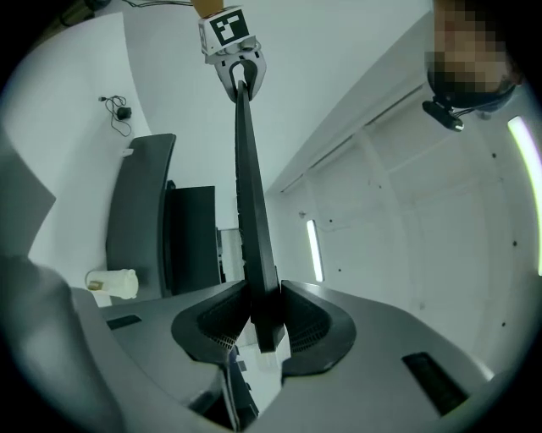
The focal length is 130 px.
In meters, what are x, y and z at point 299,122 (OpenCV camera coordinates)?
(0.404, -1.253, 1.462)

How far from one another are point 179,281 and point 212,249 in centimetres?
22.2

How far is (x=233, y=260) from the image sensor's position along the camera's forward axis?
3.569 meters

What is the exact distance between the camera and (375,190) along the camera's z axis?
1.863 m

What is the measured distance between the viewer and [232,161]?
2.018 m

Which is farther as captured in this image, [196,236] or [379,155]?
[379,155]

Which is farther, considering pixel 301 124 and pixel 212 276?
pixel 301 124

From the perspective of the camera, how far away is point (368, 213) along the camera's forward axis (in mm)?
2004

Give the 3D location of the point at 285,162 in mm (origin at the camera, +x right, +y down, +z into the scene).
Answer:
(330, -1049, 2403)

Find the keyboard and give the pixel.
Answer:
[251, 194]

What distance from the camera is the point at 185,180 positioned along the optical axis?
217.0cm

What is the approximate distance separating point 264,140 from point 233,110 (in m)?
0.669

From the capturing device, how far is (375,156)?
177.0cm

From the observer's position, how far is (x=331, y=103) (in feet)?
3.932

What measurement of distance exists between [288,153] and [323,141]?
690 millimetres

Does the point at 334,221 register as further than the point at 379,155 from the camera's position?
Yes

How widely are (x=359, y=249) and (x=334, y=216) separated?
87.4 cm

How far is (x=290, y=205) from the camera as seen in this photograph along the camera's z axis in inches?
154.16
